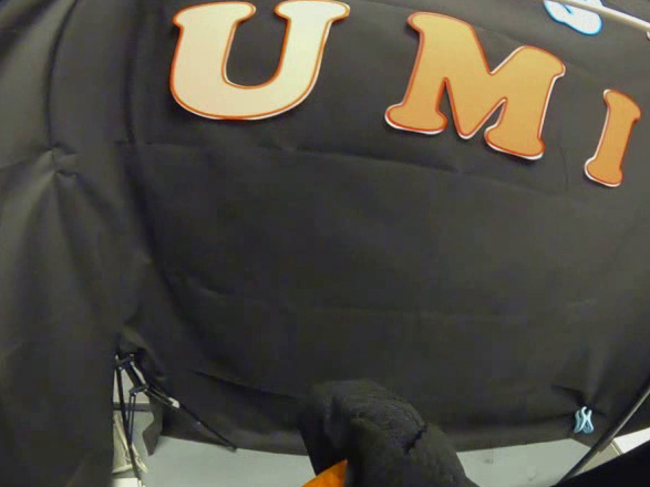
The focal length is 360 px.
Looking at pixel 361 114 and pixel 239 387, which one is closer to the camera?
pixel 361 114

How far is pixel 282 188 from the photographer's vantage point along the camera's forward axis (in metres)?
0.72

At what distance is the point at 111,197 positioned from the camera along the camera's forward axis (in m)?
0.71

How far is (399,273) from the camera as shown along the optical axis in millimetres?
787

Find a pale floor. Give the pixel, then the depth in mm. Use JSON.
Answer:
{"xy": [212, 486], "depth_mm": 786}

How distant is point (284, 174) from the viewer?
2.307 ft

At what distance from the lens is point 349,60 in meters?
0.60

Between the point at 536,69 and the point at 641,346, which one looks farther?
the point at 641,346

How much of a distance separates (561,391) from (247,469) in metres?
1.10

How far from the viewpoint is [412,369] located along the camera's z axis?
90.2cm

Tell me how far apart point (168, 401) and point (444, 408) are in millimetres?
861

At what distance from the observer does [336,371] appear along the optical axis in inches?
35.61

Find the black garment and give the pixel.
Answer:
(395,453)

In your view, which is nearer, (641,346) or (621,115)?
(621,115)

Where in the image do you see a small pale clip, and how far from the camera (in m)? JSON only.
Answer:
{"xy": [584, 420], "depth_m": 0.951}

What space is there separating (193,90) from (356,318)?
69.2cm

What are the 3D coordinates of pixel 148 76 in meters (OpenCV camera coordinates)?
(-0.378, -0.418, 0.608)

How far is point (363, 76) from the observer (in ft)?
2.00

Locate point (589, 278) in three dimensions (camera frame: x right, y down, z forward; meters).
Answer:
(0.657, 0.070, 0.704)

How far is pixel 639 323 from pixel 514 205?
0.56m
